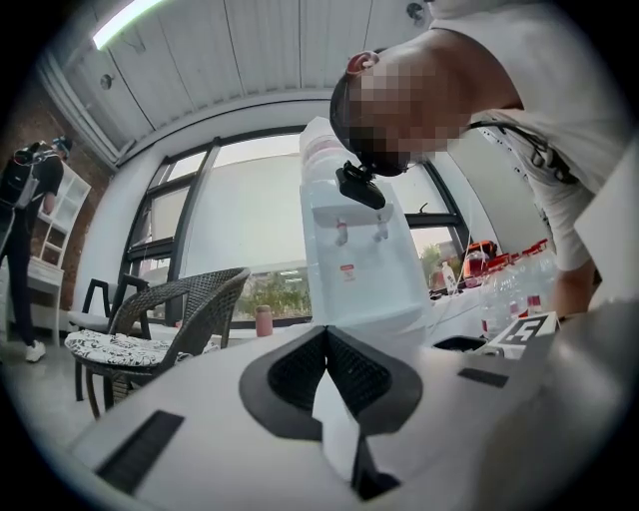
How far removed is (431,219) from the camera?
3.793 feet

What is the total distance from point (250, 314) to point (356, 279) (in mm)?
829

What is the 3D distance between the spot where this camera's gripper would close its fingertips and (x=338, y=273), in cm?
25.5

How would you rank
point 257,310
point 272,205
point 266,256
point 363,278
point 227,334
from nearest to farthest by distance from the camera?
point 363,278 → point 227,334 → point 257,310 → point 266,256 → point 272,205

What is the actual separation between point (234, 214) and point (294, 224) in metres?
0.55

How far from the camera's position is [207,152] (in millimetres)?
1329

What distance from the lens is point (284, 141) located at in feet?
4.98

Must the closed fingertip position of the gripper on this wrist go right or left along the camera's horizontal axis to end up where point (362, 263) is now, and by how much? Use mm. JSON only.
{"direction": "right", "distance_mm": 98}

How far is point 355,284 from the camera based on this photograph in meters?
0.36

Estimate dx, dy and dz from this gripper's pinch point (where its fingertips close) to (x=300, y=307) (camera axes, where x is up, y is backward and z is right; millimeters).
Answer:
(-288, -828, -146)

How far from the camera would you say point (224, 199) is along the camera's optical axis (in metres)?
1.21

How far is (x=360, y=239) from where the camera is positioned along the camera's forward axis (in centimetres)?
39.9

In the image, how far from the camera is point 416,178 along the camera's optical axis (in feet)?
4.39

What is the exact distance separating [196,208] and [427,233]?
2.19 metres

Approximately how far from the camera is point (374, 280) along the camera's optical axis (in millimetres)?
361

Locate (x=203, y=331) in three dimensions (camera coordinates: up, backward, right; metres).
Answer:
(-0.143, -0.220, -0.220)

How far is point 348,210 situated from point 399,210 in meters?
0.16

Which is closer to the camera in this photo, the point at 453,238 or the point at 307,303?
the point at 307,303

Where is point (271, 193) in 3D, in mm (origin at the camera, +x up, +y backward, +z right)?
(546, -1226, -440)

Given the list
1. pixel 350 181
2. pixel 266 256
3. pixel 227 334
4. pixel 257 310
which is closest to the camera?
pixel 350 181

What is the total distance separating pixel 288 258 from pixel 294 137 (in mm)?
1558

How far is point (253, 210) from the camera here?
1169 mm

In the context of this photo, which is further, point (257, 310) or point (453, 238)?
point (453, 238)

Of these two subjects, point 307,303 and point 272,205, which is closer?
point 307,303

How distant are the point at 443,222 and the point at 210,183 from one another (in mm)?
2355

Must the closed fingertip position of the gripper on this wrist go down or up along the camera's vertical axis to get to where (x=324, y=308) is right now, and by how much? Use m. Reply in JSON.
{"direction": "down", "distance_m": 0.060}

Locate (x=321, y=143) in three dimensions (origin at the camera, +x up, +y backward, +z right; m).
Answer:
(0.476, -0.551, 0.002)
